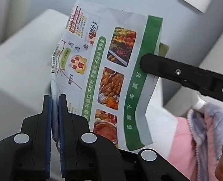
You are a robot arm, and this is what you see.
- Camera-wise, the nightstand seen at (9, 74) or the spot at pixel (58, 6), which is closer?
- the nightstand seen at (9, 74)
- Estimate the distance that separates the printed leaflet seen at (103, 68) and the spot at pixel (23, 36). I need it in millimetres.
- around 300 mm
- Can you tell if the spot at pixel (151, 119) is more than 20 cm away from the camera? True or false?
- true
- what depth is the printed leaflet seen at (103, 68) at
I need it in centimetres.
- around 17 cm
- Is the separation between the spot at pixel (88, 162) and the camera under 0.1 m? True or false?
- true
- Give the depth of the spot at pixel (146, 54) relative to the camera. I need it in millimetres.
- around 175 mm
